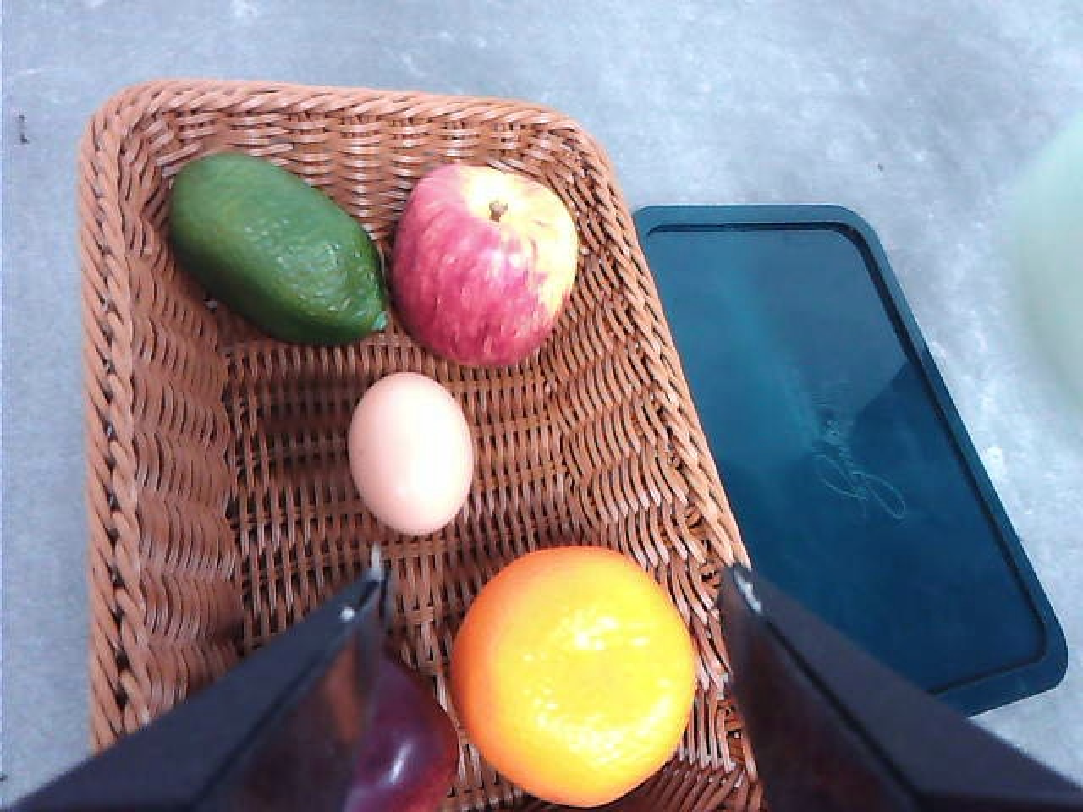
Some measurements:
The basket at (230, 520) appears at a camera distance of 27 cm.
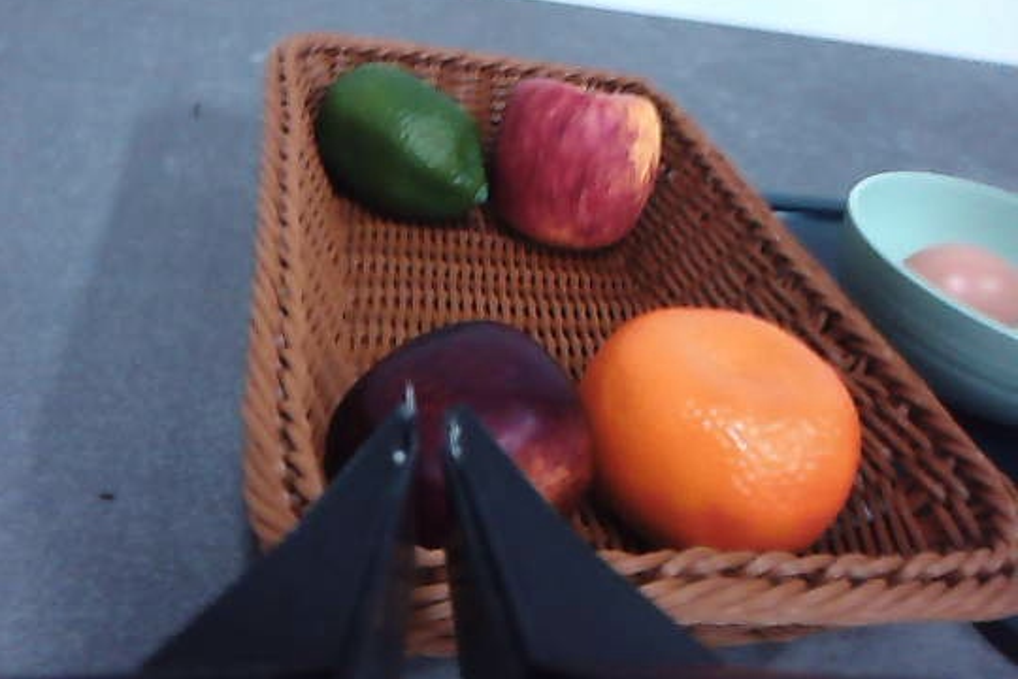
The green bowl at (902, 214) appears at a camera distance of 40 cm.
